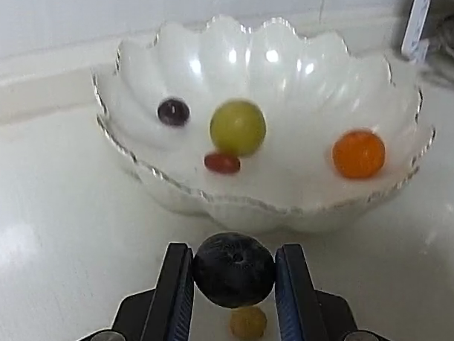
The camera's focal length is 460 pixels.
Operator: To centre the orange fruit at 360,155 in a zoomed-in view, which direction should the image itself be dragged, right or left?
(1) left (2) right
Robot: (1)
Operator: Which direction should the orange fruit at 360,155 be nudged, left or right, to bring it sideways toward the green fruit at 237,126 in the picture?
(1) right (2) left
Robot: (2)
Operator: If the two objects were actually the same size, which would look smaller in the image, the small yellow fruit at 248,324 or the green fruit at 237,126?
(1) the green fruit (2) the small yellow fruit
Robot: (1)
